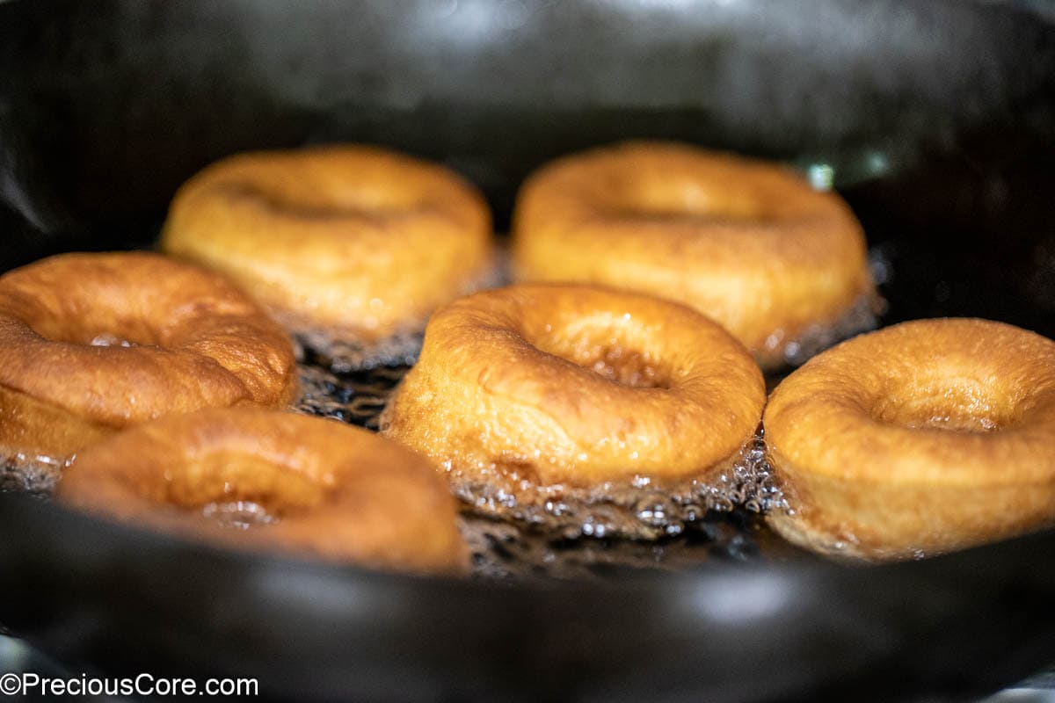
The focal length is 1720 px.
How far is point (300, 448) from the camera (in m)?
0.373
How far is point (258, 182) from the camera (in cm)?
51.9
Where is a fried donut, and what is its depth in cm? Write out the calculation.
Location: (274, 488)
Opposite edges: (75, 460), (454, 513)
Apparent size = √((454 - 75)² + (513 - 460)²) = 383 px
Real size ≈ 8.2 cm
Depth = focal length · real size / apparent size = 1720 · 8.2 / 383 = 36.8 cm
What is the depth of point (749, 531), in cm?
42.0
